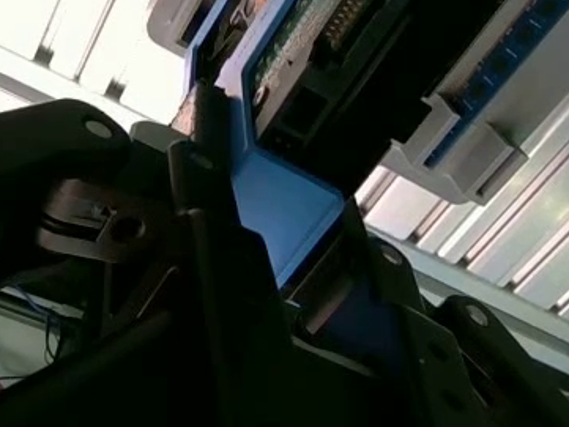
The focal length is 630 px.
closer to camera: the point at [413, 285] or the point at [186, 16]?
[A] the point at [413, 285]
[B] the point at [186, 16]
A
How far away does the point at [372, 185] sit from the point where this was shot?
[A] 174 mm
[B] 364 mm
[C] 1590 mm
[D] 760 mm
B
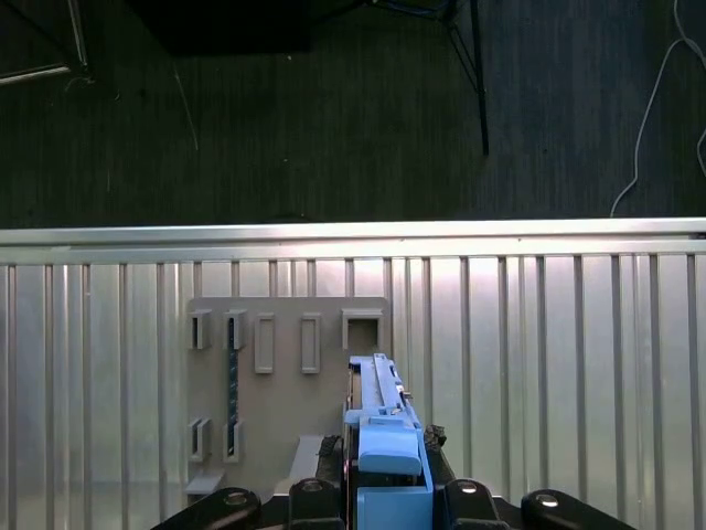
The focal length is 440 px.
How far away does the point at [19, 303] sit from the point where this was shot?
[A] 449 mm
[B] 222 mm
A
